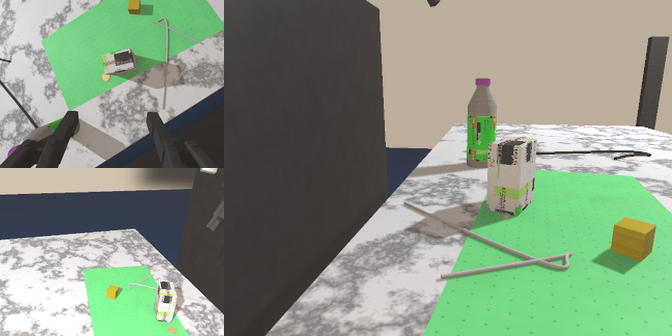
**Question:** If the end effector should aim straight at the block at (134, 6), what in-plane move is needed? (Unit: mm) Roughly is fine. Leave out the unit. Count left and up as positive.
**Answer:** [-54, 118]

**Question:** How far in front of the tool tip does the coin at (106, 77) sit along the gripper's axis, ignoring sideways offset? (Unit: mm) Roughly is fine. Leave out the unit.
**Answer:** 280

**Question:** how much further does the gripper need to advance to be level with the block at (134, 6)
(Unit: mm) Roughly is fine. Leave out the unit.
**Answer:** 309

**Question:** How distant is the box at (119, 62) from the gripper fingertips? (Unit: mm) Roughly is fine. Leave out the unit.
**Answer:** 196

**Question:** Is the coin at (106, 77) on the gripper's right or left side?
**Answer:** left

